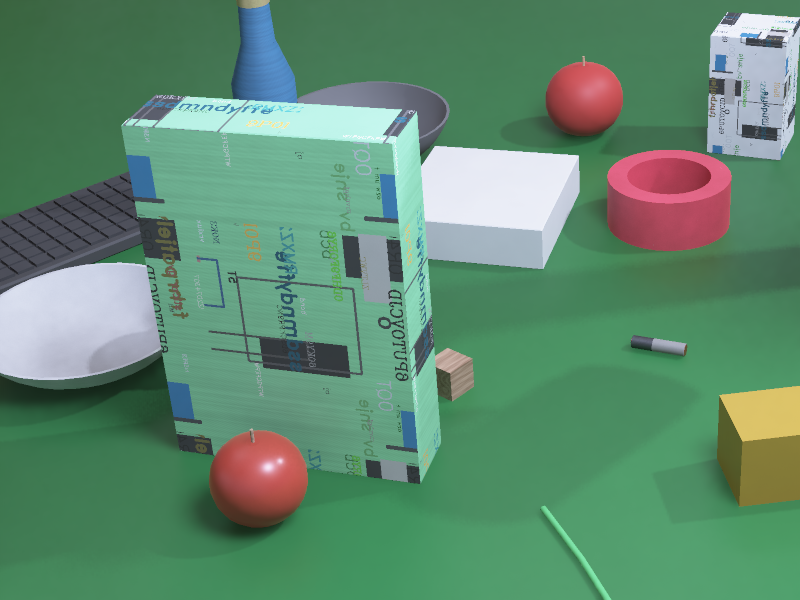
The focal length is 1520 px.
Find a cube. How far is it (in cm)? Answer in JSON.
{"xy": [453, 374], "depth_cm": 117.5}
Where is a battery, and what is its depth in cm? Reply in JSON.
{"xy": [659, 345], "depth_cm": 121.7}
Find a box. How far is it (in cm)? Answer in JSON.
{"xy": [496, 204], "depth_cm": 138.2}
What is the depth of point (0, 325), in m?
1.293
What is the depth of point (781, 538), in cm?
101.6
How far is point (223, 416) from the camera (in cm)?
112.2
